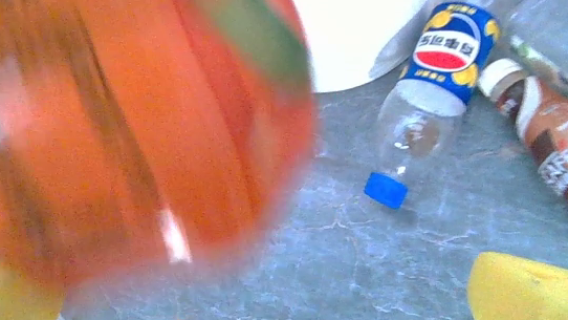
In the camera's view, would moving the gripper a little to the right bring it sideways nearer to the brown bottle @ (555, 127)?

yes

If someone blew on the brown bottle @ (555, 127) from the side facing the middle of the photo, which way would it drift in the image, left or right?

right

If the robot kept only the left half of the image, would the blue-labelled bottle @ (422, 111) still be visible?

no

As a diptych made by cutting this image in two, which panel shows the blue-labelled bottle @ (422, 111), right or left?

right

